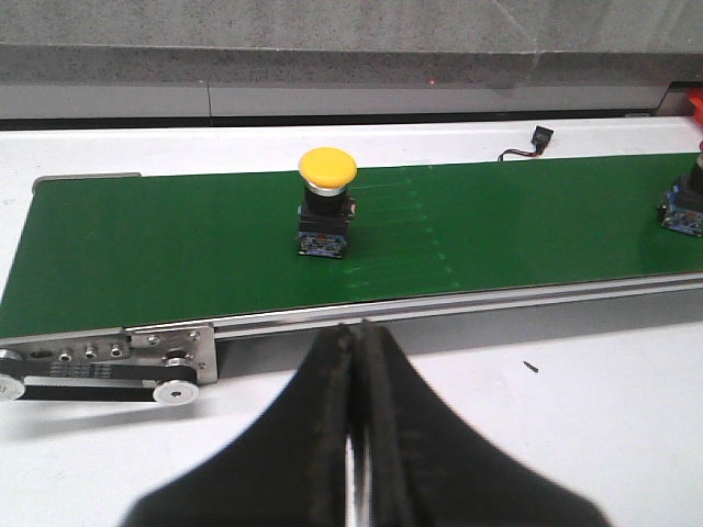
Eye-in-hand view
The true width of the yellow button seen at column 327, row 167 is 1.5 inches.
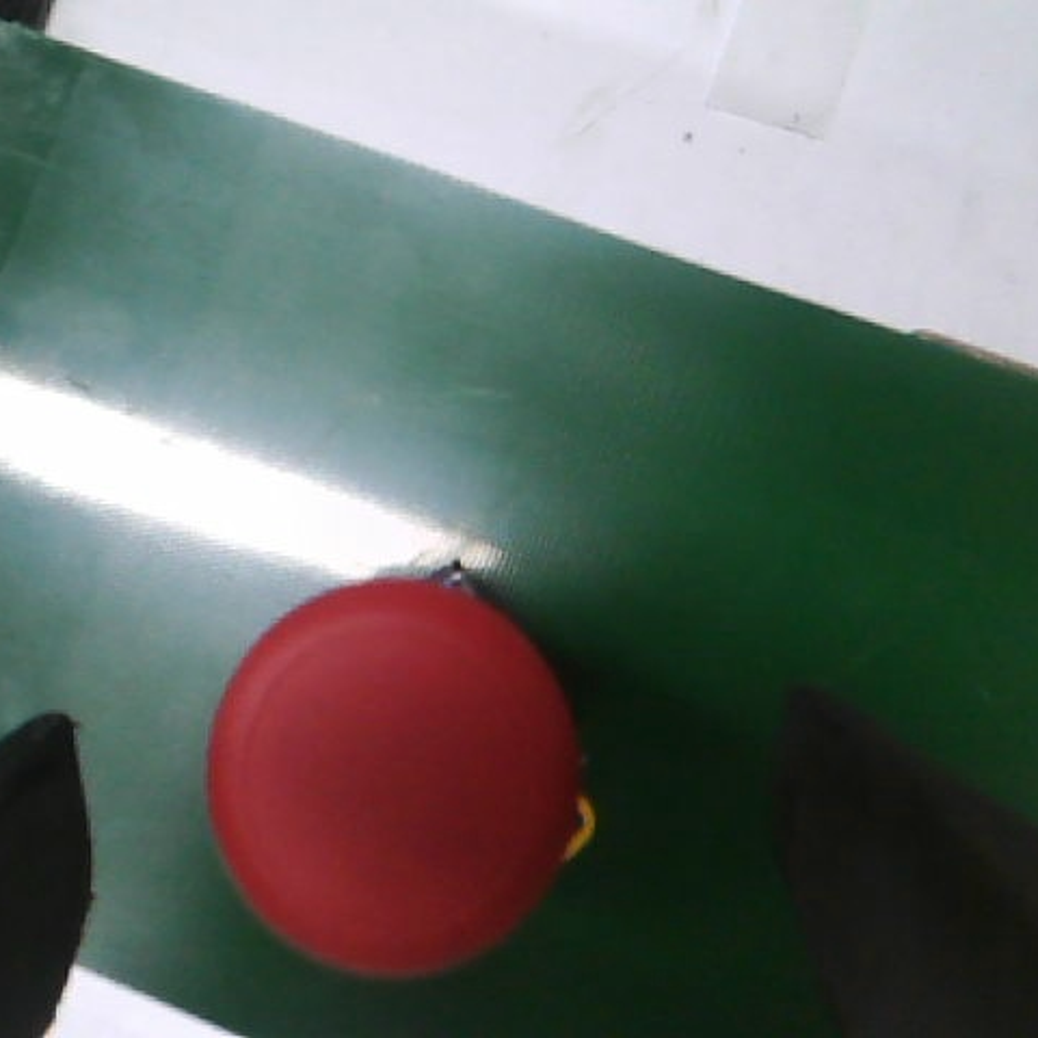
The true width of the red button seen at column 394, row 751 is 1.7 inches.
